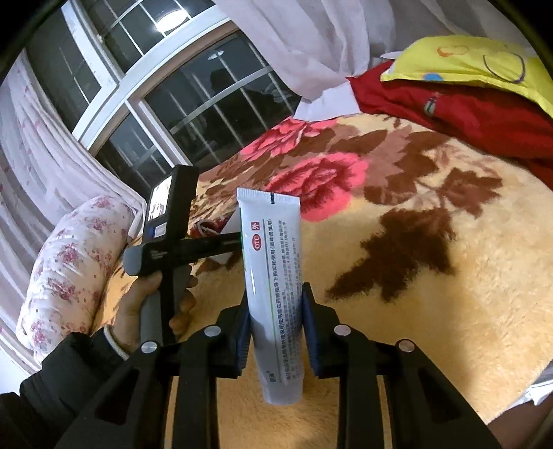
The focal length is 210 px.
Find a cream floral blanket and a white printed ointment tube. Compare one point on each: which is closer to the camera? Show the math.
Cream floral blanket: at (427, 237), depth ≈ 13.0 cm
White printed ointment tube: at (269, 217), depth ≈ 9.7 cm
Comparison: 9.7 < 13.0
Closer: white printed ointment tube
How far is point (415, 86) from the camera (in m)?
0.235
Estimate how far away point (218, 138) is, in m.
0.691
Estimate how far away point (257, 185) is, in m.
0.408
